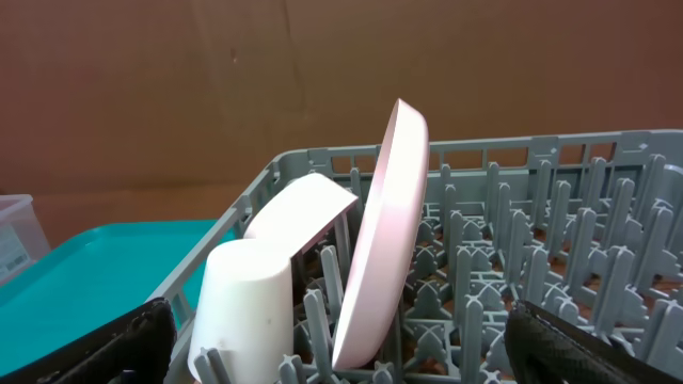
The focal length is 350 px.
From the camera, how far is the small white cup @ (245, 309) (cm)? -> 21.8
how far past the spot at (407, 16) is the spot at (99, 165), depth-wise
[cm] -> 21.6
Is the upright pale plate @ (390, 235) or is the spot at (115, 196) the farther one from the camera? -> spot at (115, 196)
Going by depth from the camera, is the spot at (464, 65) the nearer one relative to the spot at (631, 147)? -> no
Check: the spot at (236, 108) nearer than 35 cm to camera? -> no
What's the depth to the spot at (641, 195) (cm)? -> 38.1
